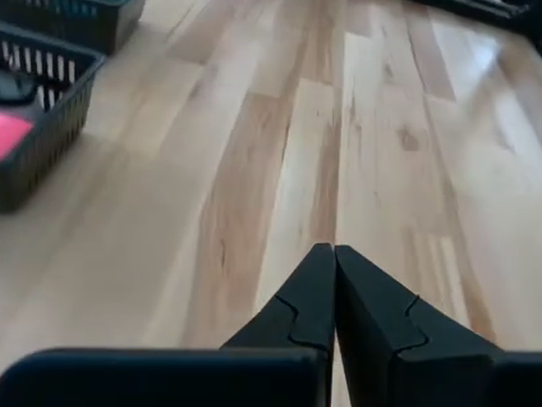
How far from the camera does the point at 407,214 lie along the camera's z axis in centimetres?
27.5

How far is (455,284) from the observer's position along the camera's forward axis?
0.243 meters

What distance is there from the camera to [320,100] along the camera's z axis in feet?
1.105

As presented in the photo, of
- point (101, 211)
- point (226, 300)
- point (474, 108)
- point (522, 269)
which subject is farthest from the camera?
point (474, 108)

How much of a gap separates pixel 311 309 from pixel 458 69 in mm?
417

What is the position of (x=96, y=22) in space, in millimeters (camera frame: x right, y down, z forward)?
(-137, -143, 329)

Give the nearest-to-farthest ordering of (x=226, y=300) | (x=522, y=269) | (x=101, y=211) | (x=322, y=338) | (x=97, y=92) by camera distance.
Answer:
(x=322, y=338) < (x=226, y=300) < (x=101, y=211) < (x=522, y=269) < (x=97, y=92)

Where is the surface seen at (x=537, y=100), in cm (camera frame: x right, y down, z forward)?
(27.0, -10.4, 40.1)

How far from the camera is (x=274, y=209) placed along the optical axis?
25.9cm

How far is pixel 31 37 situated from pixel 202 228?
166 millimetres

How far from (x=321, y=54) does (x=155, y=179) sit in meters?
0.211

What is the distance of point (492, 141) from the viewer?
0.344 meters

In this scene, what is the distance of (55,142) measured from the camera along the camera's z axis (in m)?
0.245

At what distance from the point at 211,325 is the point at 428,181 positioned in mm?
189

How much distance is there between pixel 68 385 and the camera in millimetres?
36

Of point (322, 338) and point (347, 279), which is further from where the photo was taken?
point (347, 279)

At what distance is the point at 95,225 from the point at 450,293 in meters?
0.206

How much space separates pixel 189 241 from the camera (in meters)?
0.235

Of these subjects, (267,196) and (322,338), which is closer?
(322,338)

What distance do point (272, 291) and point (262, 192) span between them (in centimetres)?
6.8

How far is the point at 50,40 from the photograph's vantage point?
26.8 cm

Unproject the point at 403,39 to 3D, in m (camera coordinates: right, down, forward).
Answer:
(0.141, -0.175, 0.431)

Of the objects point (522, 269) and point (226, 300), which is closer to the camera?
point (226, 300)
